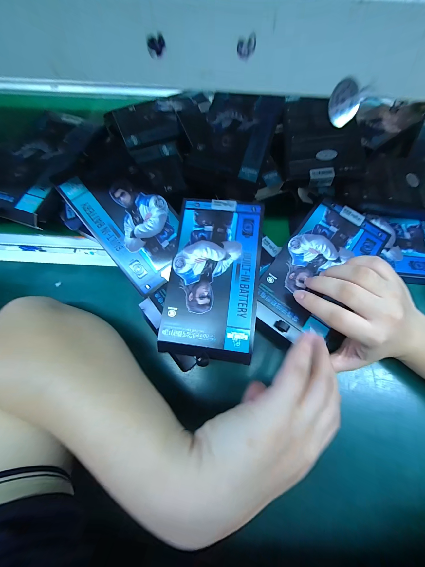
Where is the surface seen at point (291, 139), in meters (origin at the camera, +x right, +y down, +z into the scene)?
(0.107, -0.195, 0.292)

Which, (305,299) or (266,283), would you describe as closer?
(305,299)

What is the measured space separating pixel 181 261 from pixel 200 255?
0.069 feet

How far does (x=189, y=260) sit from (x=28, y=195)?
0.209 m

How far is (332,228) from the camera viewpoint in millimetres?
256

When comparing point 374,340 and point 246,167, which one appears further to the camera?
point 246,167

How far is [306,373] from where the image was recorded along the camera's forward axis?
14.0 centimetres

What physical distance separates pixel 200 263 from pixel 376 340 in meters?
0.176

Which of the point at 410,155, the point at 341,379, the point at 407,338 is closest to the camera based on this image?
the point at 407,338

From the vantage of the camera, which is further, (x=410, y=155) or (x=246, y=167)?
(x=410, y=155)

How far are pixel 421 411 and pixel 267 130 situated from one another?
36.7 cm

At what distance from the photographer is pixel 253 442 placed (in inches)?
4.62

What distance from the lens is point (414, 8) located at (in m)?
0.096

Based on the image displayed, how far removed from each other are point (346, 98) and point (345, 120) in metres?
0.011

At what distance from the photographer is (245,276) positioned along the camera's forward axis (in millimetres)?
224

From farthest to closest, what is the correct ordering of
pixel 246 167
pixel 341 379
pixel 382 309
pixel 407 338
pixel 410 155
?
pixel 410 155, pixel 246 167, pixel 341 379, pixel 407 338, pixel 382 309

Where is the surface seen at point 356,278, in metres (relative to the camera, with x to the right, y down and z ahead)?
(0.125, -0.005, 0.187)

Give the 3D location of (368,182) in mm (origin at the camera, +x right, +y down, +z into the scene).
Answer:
(209, -135, 287)

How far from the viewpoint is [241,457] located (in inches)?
4.52

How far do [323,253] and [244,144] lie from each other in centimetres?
16.9

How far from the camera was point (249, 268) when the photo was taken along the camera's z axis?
0.740ft

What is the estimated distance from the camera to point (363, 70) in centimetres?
11.6

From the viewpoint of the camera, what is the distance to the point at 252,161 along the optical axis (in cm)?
27.0
